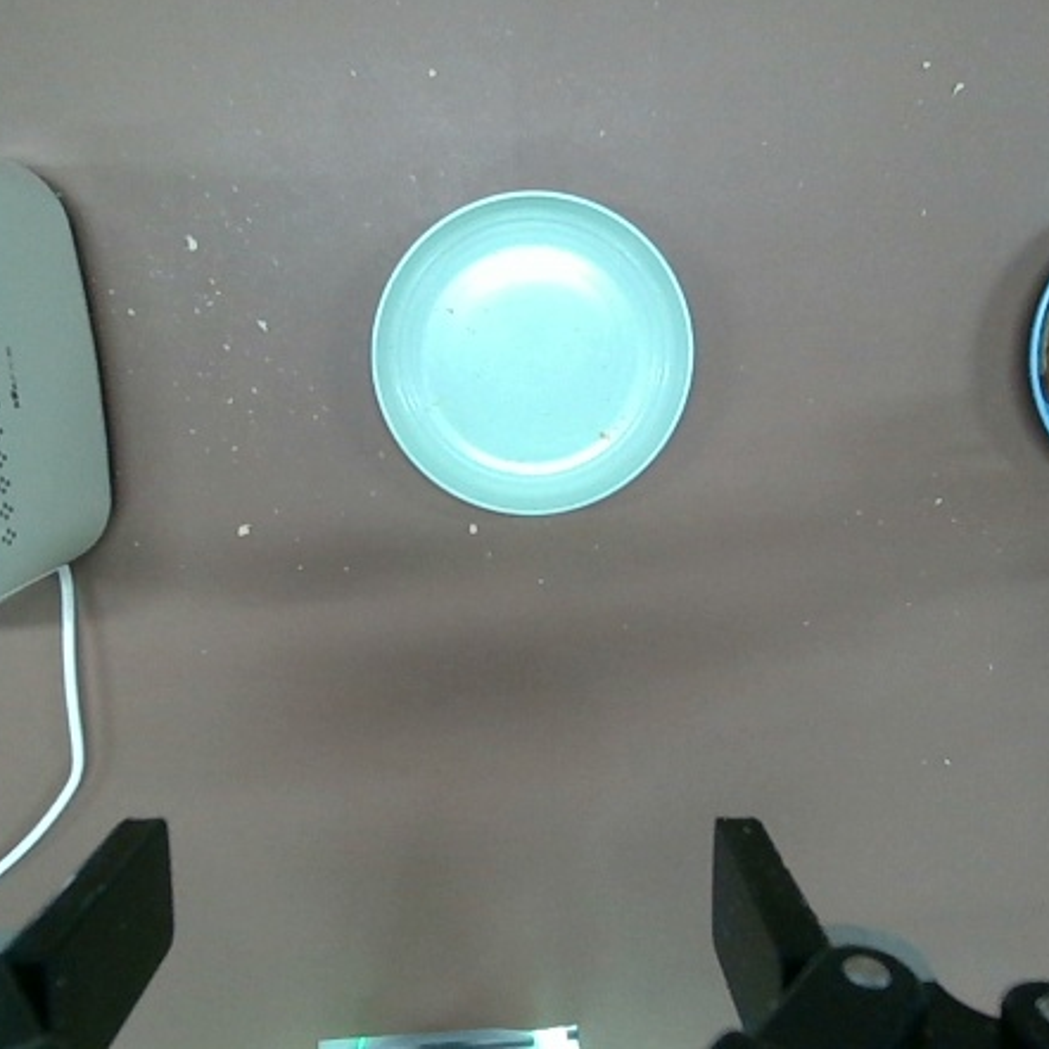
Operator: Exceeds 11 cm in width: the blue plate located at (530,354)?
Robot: Yes.
